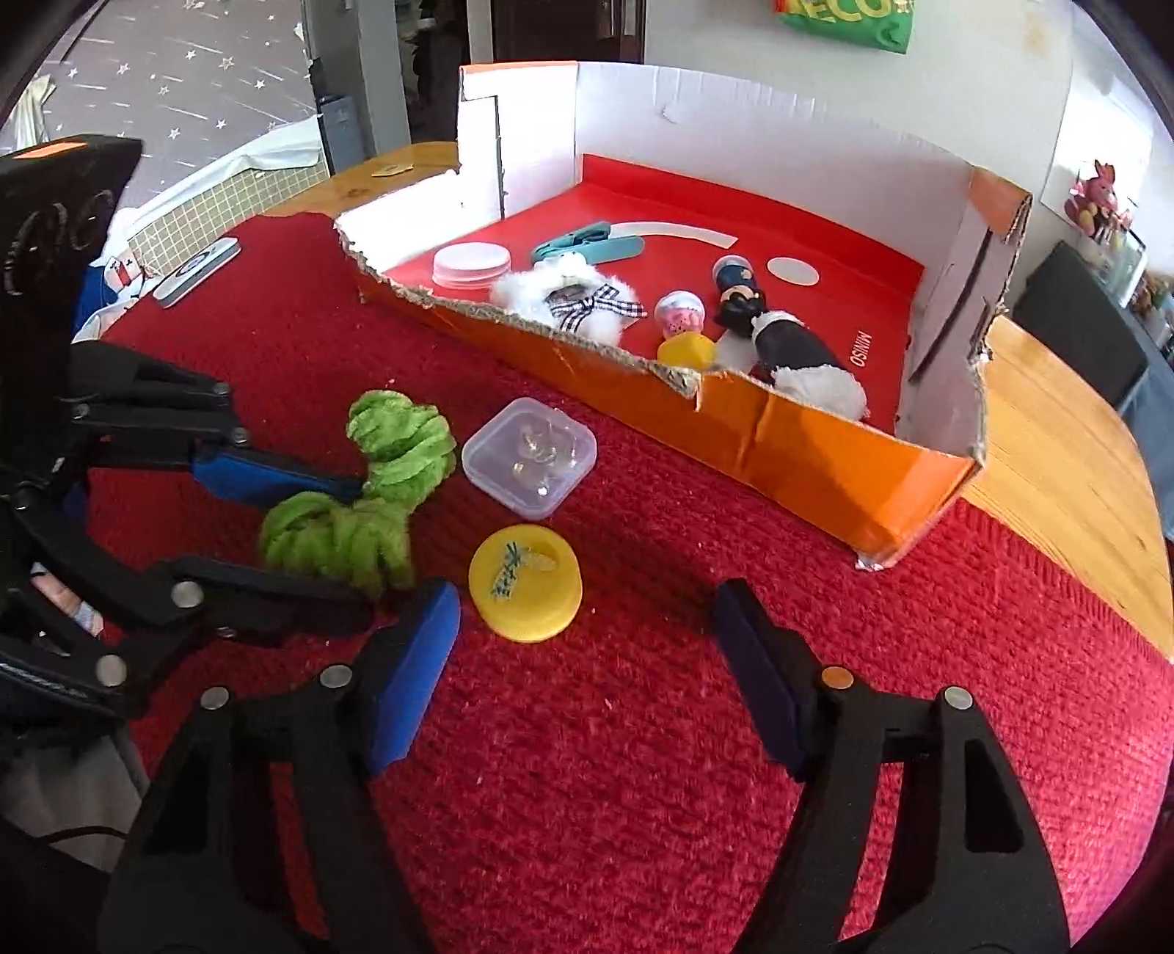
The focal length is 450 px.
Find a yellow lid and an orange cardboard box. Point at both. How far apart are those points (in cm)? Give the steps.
Yellow lid: at (523, 574), depth ≈ 9.5 cm
Orange cardboard box: at (532, 124), depth ≈ 20.0 cm
Gap in the image plane ≈ 22.1 cm
Depth gap = 20.0 - 9.5 = 10.5 cm
Total distance = √(gap in the image plane² + depth gap²) = √(22.1² + 10.5²) = 24.5 cm
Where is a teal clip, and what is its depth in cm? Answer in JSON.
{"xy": [593, 243], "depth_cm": 18.0}
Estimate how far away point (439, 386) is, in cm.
14.5
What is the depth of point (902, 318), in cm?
17.3
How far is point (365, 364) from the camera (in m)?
0.15
